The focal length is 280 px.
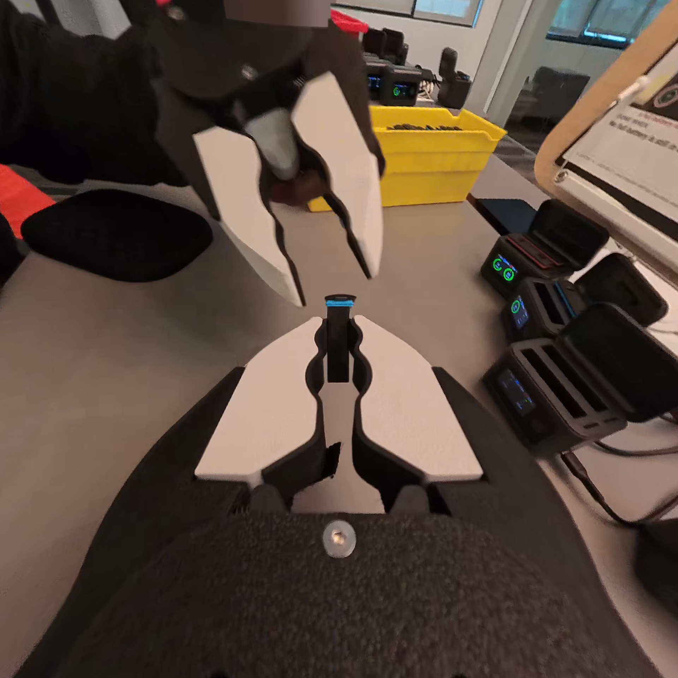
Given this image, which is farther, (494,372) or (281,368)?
(494,372)

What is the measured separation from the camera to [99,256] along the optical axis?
0.279 m

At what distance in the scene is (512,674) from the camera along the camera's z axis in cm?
3.7

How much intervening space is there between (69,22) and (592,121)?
3663mm

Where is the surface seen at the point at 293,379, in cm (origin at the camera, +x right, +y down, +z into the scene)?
(-1.4, 1.3, 9.0)

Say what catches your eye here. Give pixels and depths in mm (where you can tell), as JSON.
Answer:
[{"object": "yellow bin", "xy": [422, 165], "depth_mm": 398}, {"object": "blue band", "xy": [340, 304]}, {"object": "paper sheet", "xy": [623, 147], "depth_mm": 264}]

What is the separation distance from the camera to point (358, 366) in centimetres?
10.0

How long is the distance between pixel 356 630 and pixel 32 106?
40.1cm

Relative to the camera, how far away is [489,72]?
3.222m

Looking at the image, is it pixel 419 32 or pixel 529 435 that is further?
pixel 419 32

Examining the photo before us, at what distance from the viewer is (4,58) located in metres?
0.221

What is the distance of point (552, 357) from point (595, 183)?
192mm

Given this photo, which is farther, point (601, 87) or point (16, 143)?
point (601, 87)

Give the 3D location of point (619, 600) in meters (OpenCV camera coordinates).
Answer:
(0.164, 0.153, 0.166)

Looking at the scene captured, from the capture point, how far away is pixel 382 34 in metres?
0.680

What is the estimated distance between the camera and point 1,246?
268 millimetres

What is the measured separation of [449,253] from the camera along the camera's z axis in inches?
14.86
